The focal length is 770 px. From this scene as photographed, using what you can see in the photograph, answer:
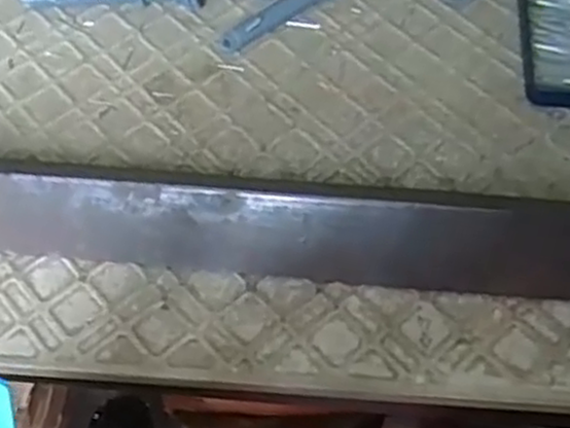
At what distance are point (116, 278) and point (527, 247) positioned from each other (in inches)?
6.66

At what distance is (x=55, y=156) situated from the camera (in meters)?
0.357

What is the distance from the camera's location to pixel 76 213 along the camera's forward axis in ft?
1.048

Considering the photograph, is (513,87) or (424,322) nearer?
(424,322)

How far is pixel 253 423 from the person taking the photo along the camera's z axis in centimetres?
102.2

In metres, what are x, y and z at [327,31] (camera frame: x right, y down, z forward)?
(0.022, -0.093, 0.395)

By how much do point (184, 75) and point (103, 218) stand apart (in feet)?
0.317

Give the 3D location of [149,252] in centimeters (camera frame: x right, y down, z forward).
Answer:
(-5.7, 1.6, 32.5)

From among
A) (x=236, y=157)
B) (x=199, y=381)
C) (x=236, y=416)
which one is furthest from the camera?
(x=236, y=416)

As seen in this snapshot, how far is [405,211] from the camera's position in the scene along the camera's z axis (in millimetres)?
312

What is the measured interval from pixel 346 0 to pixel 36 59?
16.2cm

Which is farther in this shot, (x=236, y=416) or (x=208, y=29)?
(x=236, y=416)

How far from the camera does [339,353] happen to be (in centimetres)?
30.6

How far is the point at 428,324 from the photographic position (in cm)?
31.3

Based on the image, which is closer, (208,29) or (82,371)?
(82,371)

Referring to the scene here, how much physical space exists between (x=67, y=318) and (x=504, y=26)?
0.843 feet

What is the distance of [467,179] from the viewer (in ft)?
1.144

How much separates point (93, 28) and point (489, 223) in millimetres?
223

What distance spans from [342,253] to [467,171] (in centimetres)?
7.5

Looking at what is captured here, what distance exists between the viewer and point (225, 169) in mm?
353

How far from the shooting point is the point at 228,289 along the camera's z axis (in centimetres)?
32.1

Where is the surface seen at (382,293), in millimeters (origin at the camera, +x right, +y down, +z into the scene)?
(40, 33, 321)

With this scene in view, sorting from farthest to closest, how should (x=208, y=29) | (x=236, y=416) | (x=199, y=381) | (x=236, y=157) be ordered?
(x=236, y=416), (x=208, y=29), (x=236, y=157), (x=199, y=381)
